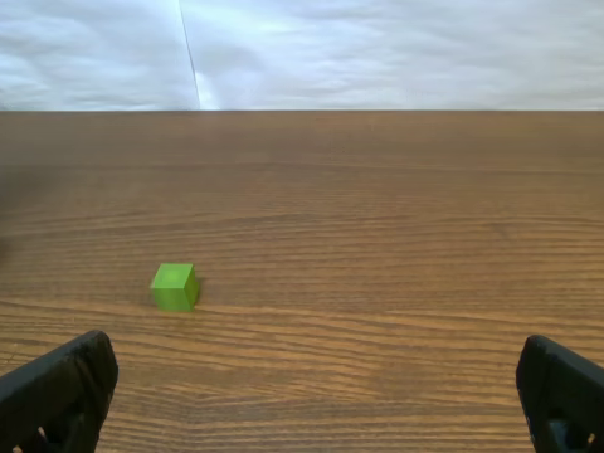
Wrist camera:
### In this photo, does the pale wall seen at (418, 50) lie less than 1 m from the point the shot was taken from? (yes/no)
yes

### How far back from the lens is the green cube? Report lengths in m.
0.318 m

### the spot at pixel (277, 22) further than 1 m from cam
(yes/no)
no

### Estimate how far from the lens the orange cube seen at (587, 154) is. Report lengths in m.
I can't spot any orange cube.

